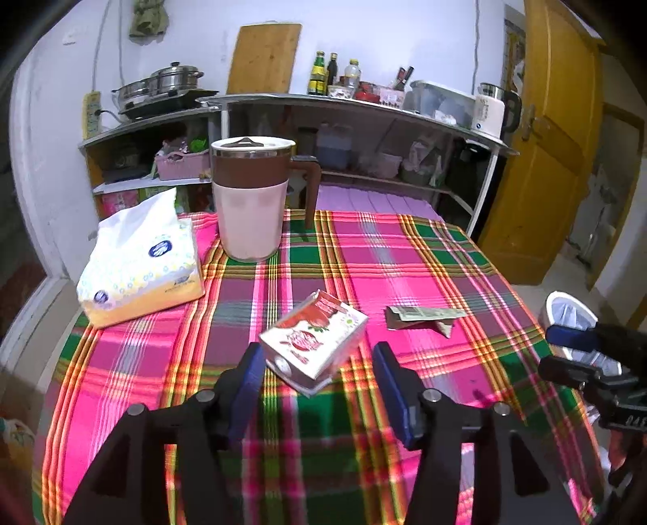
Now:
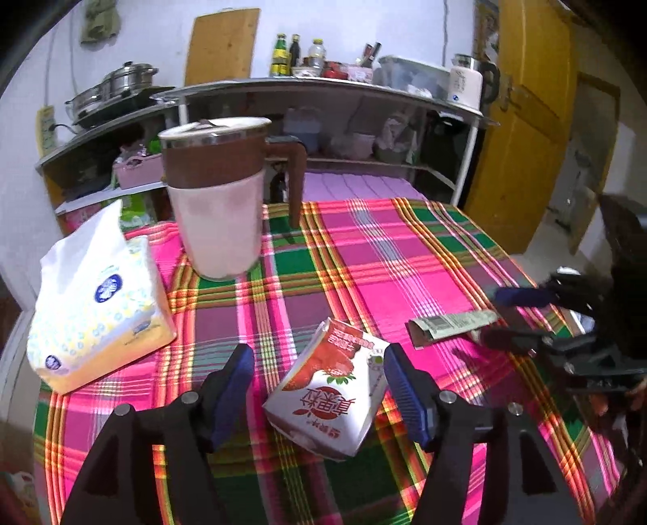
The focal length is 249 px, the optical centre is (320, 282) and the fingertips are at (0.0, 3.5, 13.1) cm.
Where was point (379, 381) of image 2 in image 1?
[346, 335]
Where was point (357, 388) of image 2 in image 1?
[328, 336]
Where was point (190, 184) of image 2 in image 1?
[231, 184]
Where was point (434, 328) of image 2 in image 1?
[403, 313]
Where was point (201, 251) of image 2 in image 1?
[234, 236]
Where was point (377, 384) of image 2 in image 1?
[344, 337]
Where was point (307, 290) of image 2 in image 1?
[311, 276]
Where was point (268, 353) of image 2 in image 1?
[272, 314]
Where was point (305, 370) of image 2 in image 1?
[294, 319]
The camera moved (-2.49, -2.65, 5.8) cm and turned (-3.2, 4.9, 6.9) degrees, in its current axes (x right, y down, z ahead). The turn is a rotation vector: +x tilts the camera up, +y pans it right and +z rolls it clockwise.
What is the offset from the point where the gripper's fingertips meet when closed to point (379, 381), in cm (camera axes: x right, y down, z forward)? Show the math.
In image 1: (346, 335)
Lens distortion: too large to triangulate
Depth ≈ 12.5 cm
Right of the camera ≈ 3.2 cm
Down from the camera ≈ 5.4 cm
Offset = (right, down, depth) - fingertips = (3.2, 5.4, 12.5) - (0.0, 3.5, 13.1) = (3.2, 1.9, -0.6) cm
Between the fingers? maybe
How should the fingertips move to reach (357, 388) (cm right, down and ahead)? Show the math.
In image 1: (328, 336)
Lens distortion: too large to triangulate
Depth ≈ 12.1 cm
Right of the camera ≈ 1.9 cm
Down from the camera ≈ 5.6 cm
Offset = (right, down, depth) - fingertips = (1.9, 5.6, 12.1) - (0.0, 3.5, 13.1) = (1.9, 2.1, -1.0) cm
Between the fingers? maybe
